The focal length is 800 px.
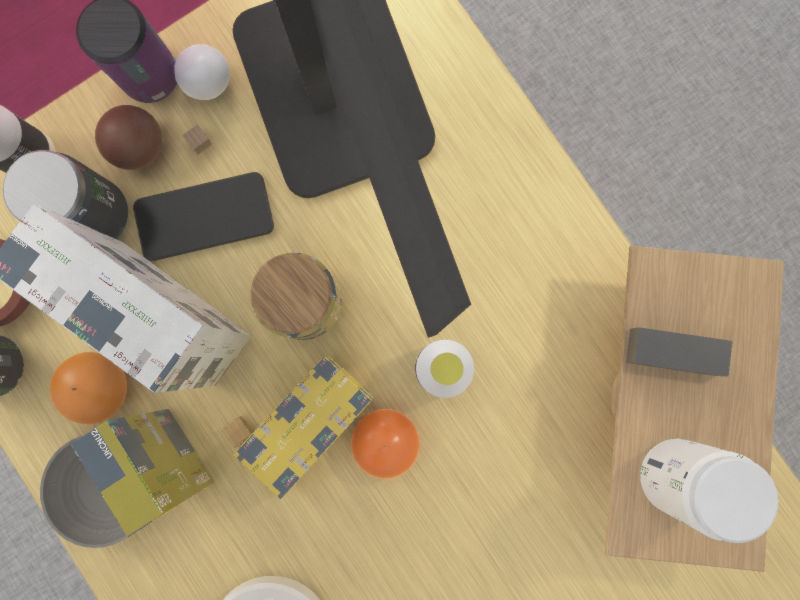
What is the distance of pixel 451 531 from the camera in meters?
0.83

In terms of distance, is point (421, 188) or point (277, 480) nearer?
point (421, 188)

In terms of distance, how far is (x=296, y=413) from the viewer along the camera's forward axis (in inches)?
30.21

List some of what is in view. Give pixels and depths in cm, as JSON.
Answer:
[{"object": "block", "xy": [679, 351], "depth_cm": 70.7}, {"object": "cube", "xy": [197, 139], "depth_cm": 84.7}]

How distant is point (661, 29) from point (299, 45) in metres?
1.24

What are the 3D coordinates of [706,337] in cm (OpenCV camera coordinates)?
(27.1, 3.3, 70.8)

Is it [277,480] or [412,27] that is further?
[412,27]

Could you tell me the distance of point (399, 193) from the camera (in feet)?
1.42

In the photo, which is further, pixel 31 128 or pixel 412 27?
pixel 412 27

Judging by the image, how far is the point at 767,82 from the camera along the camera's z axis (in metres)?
1.68

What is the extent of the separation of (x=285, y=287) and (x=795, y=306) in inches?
50.21

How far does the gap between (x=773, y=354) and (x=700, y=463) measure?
0.18 metres

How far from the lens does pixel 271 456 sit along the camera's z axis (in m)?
0.76

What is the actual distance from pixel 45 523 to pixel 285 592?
101.9 centimetres

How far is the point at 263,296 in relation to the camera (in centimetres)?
75.0

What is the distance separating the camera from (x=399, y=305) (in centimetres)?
85.2

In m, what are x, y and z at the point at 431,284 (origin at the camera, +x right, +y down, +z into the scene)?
(0.017, -0.009, 0.441)

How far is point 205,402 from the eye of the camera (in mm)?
844
